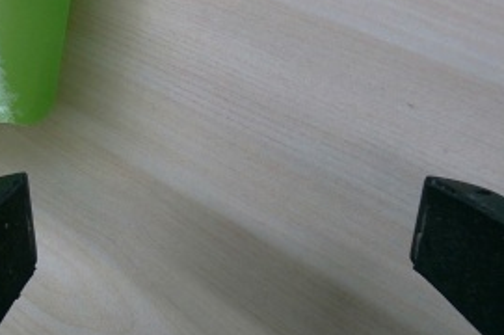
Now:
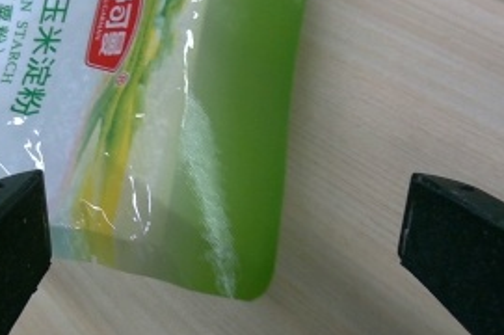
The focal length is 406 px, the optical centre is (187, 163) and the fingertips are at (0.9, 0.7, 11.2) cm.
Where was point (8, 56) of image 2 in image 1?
out of view
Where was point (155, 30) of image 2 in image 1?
out of view
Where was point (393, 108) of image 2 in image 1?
out of view
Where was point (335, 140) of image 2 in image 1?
[141, 23]
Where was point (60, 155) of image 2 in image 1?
out of view
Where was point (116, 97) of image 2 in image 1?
out of view
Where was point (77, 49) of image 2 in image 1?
out of view
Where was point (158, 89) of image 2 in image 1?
out of view
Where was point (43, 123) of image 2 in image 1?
out of view
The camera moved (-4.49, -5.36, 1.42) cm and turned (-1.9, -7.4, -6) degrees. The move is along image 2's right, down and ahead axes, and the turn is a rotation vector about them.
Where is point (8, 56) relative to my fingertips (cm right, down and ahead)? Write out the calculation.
Match in image 1: out of view, so can't triangulate
Depth ≈ 14.5 cm
Right of the camera = (x - centre x) × depth / focal length = (8 - 187) × 14.5 / 406 = -6.4 cm
Down from the camera = (y - centre y) × depth / focal length = (56 - 163) × 14.5 / 406 = -3.8 cm
From the fingertips = (right, down, depth) - fingertips = (-6.4, -3.8, 14.5) - (0.9, 0.7, 11.2) = (-7.3, -4.5, 3.3) cm
Would closing now pinch that exact spot? no
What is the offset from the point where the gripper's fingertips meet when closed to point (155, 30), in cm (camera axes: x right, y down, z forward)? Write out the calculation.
Match in image 1: out of view, so can't triangulate
Depth ≈ 12.5 cm
Right of the camera = (x - centre x) × depth / focal length = (155 - 187) × 12.5 / 406 = -1.0 cm
Down from the camera = (y - centre y) × depth / focal length = (30 - 163) × 12.5 / 406 = -4.1 cm
From the fingertips = (right, down, depth) - fingertips = (-1.0, -4.1, 12.5) - (0.9, 0.7, 11.2) = (-1.9, -4.8, 1.3) cm
Would closing now pinch that exact spot? no
